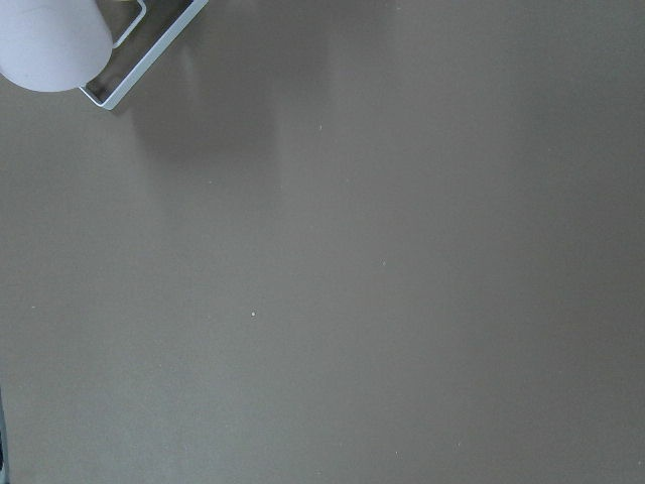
i need the depth for the spot at pixel x=289, y=275
In millimetres, please. 394
For the log: distance between the spot at pixel x=325, y=274 and the spot at pixel x=627, y=466 in millimetres? 292
Quick one: depth of the spot at pixel x=627, y=466 in millimetres? 380
depth of the spot at pixel x=325, y=274
In millimetres, please. 391
What's the depth to the spot at pixel x=286, y=91 in millimetres? 384
